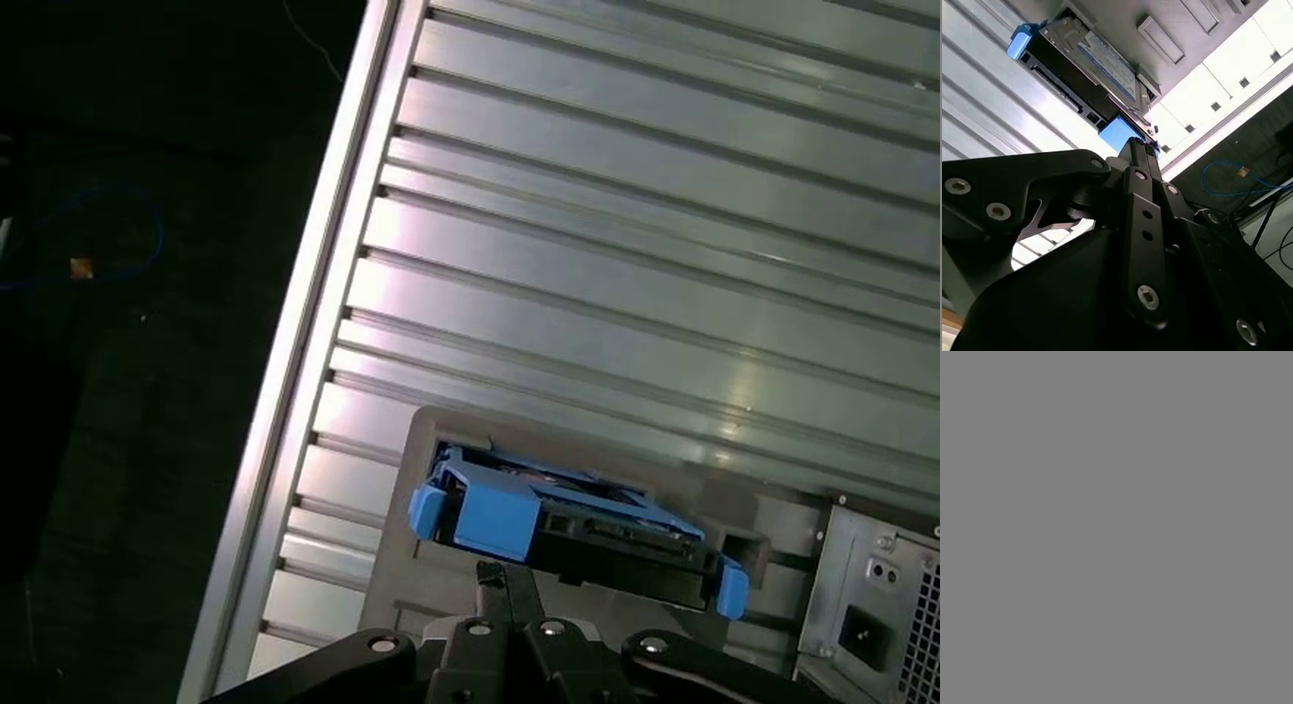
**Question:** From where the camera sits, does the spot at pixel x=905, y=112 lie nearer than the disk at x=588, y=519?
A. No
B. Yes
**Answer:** A

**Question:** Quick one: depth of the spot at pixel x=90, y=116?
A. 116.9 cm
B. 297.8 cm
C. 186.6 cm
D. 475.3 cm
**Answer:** A

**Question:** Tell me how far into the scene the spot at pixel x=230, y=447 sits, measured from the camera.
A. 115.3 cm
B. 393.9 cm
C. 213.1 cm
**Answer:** A

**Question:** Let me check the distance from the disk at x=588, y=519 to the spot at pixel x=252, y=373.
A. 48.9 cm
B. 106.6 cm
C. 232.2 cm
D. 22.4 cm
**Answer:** B

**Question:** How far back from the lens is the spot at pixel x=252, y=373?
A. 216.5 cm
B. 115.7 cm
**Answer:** B

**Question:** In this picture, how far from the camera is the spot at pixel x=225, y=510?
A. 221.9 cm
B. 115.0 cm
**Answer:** B

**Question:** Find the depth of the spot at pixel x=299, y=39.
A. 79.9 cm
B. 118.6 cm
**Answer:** B

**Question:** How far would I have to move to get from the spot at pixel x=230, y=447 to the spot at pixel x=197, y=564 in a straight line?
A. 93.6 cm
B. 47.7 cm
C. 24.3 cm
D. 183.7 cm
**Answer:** C

